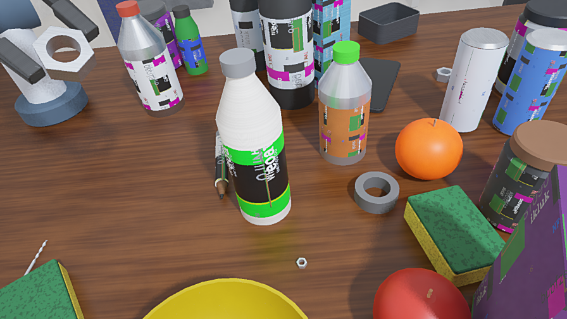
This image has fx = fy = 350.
Query: What's the as-the-crow-flies distance from the bottle at pixel x=344, y=106 to the can at pixel x=473, y=77?
Result: They're about 17.2 cm apart.
Query: Between point x=166, y=255 and point x=25, y=98, how much farther out is the latter?
Result: About 21.7 cm.
Query: Report the depth value at the bottle at pixel x=344, y=106.
Result: I'd say 40.8 cm.
Query: What is the depth value of the can at pixel x=473, y=77?
Result: 43.6 cm, roughly.
Query: How far back from the lens is point x=504, y=312?
Result: 23.4 cm, roughly.
Query: How much distance separates the camera from point x=516, y=18?
Result: Depth: 74.4 cm.
